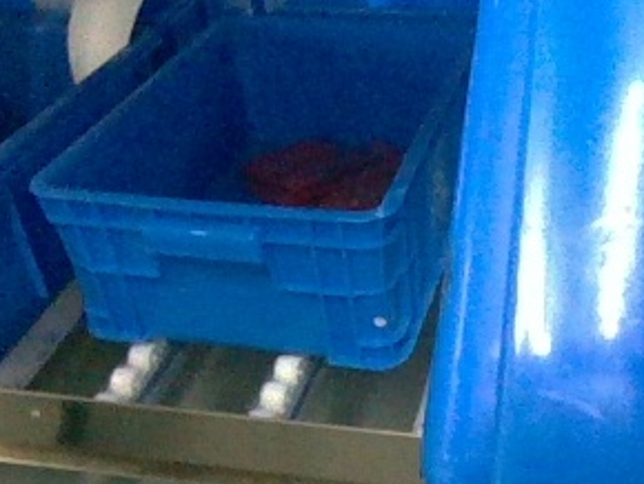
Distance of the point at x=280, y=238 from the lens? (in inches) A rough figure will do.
28 inches
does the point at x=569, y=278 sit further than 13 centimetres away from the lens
No
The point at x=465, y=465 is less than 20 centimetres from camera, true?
Yes
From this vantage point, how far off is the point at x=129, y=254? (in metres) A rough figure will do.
0.79 metres
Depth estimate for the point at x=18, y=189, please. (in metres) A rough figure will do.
0.88 metres
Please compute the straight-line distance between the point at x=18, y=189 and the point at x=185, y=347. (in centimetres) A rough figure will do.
21 centimetres
